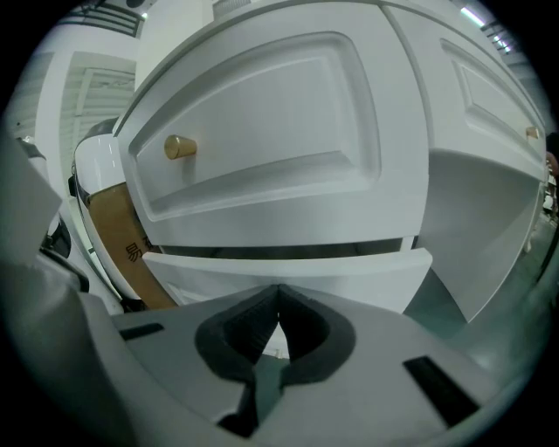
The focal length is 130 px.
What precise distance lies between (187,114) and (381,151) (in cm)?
15.9

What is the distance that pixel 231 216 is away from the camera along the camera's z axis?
11.6 centimetres

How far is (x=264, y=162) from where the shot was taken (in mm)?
91

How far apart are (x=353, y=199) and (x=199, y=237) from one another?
160 mm

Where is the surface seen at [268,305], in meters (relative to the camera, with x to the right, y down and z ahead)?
(-0.008, 0.061, 0.086)

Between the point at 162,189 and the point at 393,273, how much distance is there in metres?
0.254

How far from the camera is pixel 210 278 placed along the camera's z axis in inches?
5.26

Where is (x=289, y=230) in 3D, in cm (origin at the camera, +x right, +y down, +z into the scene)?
(0.8, 0.7, 10.8)

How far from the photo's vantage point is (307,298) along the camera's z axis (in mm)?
80

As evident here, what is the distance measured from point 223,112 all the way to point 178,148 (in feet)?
0.145

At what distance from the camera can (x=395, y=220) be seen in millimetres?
83

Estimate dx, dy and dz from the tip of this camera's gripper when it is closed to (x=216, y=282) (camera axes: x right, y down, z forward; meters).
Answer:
(-0.066, 0.017, 0.027)

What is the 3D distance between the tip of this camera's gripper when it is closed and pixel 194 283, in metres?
0.117

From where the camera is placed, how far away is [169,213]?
14.1cm

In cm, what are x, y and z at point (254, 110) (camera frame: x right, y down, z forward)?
(-1.8, -7.8, 7.6)

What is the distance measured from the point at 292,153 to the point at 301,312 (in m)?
0.106

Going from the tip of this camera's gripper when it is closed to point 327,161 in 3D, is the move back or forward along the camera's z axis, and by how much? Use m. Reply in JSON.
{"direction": "back", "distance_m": 0.025}

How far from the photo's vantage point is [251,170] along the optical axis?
0.096 m

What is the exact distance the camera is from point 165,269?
0.155 metres

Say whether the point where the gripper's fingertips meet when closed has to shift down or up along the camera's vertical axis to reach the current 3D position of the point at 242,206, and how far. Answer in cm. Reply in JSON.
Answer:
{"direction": "up", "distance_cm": 6.6}

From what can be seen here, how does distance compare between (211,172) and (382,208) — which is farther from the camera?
(211,172)

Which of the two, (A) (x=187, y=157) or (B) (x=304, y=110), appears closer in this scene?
(B) (x=304, y=110)

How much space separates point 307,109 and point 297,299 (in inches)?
4.94

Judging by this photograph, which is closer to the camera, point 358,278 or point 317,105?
point 317,105

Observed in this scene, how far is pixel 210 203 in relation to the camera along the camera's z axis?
11.9 cm
